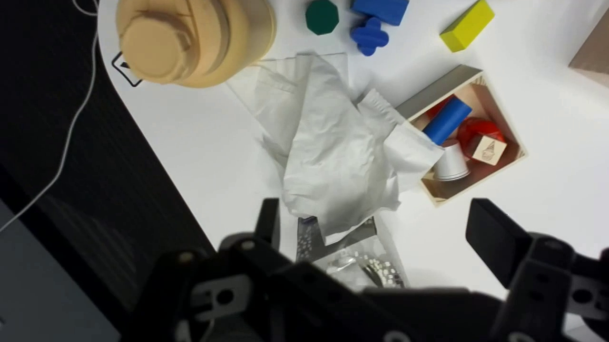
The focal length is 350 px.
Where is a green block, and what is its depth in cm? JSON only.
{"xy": [324, 15], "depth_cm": 40.2}
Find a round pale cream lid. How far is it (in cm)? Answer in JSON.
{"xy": [159, 51], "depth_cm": 20.8}
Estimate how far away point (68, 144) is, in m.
1.429
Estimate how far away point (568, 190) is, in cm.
53.5
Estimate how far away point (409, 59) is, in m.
0.459
